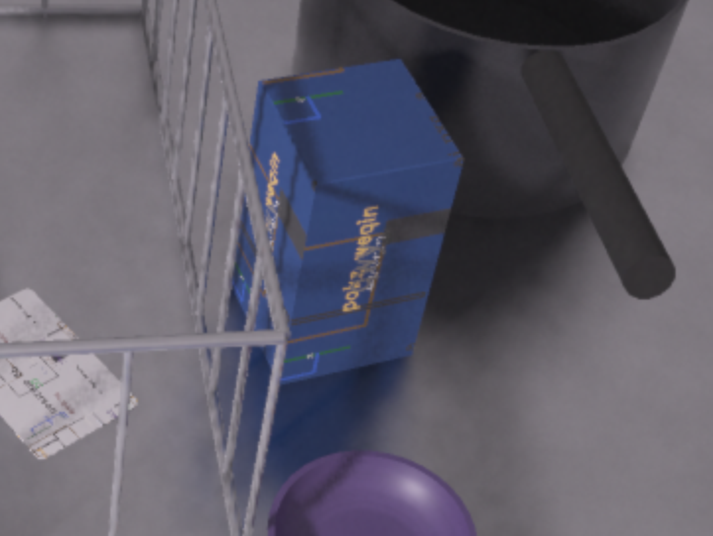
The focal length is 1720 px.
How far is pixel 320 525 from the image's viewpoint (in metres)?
0.74

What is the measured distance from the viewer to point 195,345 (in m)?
0.61

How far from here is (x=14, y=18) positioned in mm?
944

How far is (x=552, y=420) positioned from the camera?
0.80m

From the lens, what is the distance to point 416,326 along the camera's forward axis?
31.52 inches

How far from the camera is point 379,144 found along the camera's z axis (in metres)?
0.72

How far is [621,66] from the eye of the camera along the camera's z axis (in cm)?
83.6

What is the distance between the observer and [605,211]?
27.85 inches

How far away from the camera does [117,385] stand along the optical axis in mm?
777
